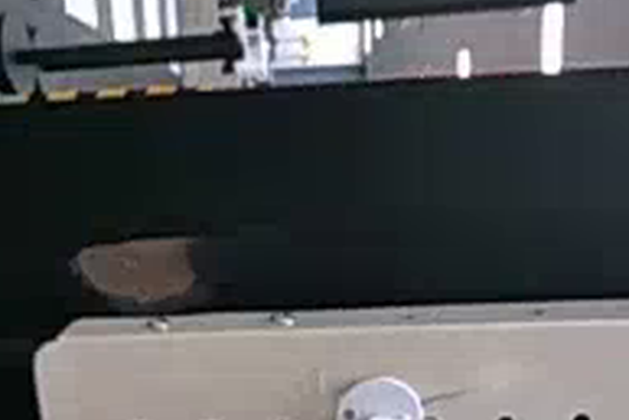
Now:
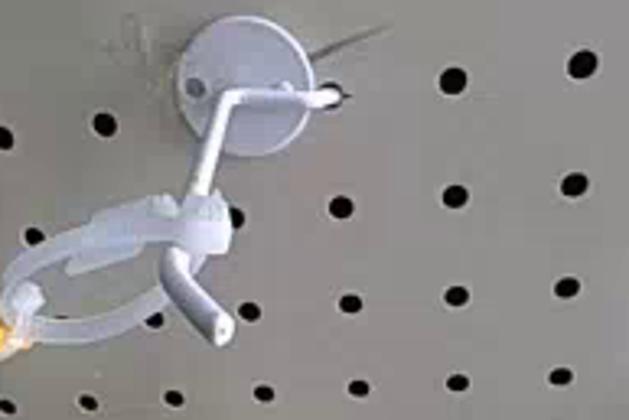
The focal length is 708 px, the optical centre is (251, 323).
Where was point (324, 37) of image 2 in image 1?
[430, 391]
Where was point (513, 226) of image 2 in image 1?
out of view
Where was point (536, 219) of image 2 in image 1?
out of view
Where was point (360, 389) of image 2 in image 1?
out of view
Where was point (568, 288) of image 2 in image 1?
out of view
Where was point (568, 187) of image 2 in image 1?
out of view
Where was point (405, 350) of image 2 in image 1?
out of view
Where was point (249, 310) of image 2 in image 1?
out of view
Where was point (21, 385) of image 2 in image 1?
out of view
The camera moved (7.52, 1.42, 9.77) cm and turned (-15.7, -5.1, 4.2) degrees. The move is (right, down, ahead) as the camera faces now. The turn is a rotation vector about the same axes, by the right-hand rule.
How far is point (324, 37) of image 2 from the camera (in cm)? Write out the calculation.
Match in image 1: (430, 391)
Lens distortion: small
With the camera's turn undone = (430, 391) rotated by (15.7, 5.1, -4.2) degrees = (500, 178)
Shift in x = 500 - 324 = 176 px
Pixels from centre = 500 - 251 = 249 px
Depth = (focal length × move right - pixels from centre × move ahead) / shift = (708 × 7.52 - 249 × 9.77) / 176 = (5324.16 - 2432.73) / 176 = 2891.43 / 176 = 16.4 cm
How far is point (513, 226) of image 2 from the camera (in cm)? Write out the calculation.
Match in image 1: out of view, so can't triangulate
Estimated depth ≈ 18.2 cm
